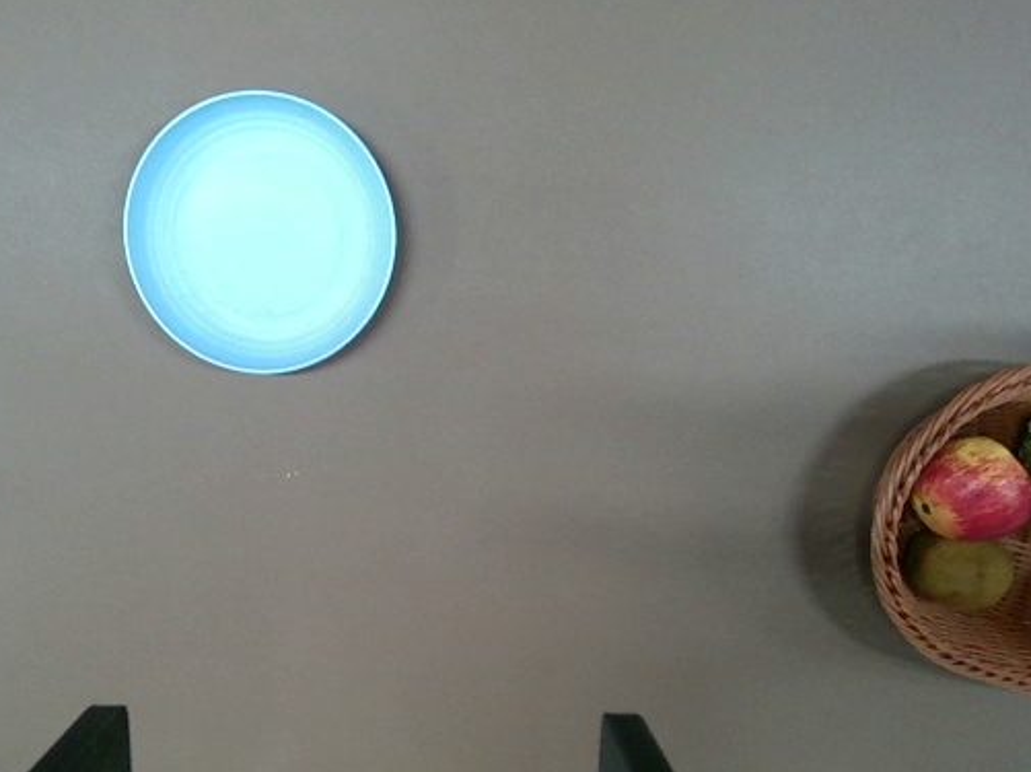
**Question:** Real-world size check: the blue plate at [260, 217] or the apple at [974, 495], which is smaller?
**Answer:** The apple.

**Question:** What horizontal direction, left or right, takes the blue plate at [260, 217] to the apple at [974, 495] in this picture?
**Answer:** Right.

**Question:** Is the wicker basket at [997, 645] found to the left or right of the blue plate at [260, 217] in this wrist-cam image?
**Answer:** Right.

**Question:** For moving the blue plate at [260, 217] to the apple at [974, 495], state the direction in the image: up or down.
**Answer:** Down.

